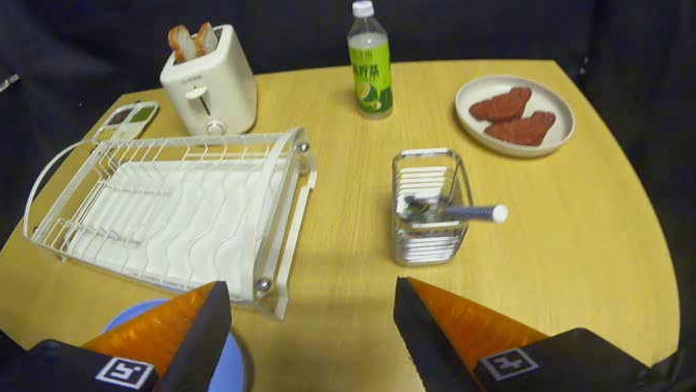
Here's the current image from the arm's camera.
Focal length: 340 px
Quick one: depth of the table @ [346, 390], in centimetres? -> about 27.9cm
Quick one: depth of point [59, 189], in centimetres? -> about 53.0cm
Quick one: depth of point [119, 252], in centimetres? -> about 40.3cm
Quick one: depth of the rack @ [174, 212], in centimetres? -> about 44.4cm
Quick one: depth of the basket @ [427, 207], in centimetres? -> about 38.5cm
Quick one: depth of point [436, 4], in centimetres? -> about 63.0cm
